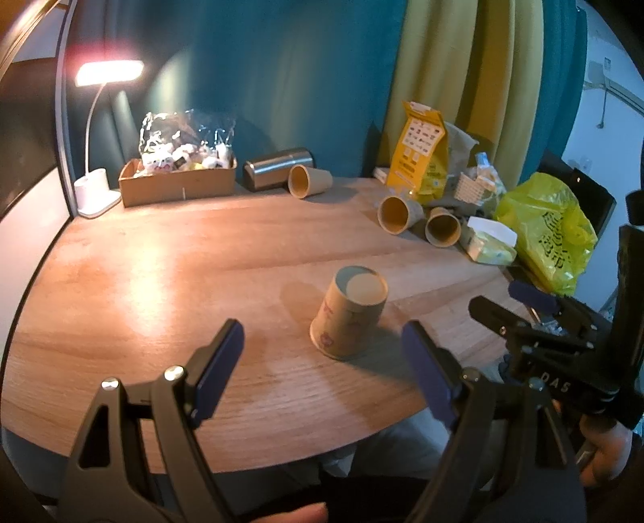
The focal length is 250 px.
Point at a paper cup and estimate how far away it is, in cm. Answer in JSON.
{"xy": [352, 307], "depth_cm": 21.0}
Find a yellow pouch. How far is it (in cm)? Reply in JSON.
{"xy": [421, 155], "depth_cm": 53.7}
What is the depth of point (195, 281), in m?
0.294
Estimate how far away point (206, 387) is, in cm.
7.1
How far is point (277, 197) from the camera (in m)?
0.522
